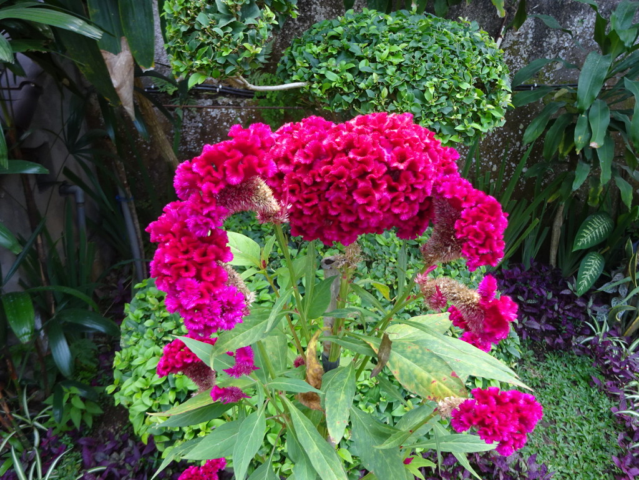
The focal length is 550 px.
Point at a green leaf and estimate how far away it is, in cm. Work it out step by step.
Position in the image: (462, 355)
Edge pixels: (404, 322), (525, 385)
Size in pixels = √((525 - 404)² + (385 - 322)²) = 136 px
Physical size ≈ 16.0 cm
Depth = focal length × physical size / size in pixels = 550 × 16.0 / 136 = 64.7 cm
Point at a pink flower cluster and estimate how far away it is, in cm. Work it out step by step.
Position in the image: (358, 177)
Edge pixels: (266, 180), (454, 170)
Size in pixels = √((454 - 266)² + (180 - 170)²) = 188 px
Physical size ≈ 20.2 cm
Depth = focal length × physical size / size in pixels = 550 × 20.2 / 188 = 59.1 cm
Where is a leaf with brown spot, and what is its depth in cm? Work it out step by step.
Position in the image: (312, 375)
Edge pixels: (311, 408), (317, 330)
Size in pixels = √((317 - 311)² + (408 - 330)²) = 78 px
Physical size ≈ 10.7 cm
Depth = focal length × physical size / size in pixels = 550 × 10.7 / 78 = 75.4 cm
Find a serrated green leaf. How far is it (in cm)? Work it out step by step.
Position in the image: (339, 402)
Edge pixels: (333, 443), (349, 364)
Size in pixels = √((349 - 333)² + (443 - 364)²) = 81 px
Physical size ≈ 9.3 cm
Depth = focal length × physical size / size in pixels = 550 × 9.3 / 81 = 63.1 cm
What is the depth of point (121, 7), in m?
1.057
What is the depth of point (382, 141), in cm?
60.7
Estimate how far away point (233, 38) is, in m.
0.963
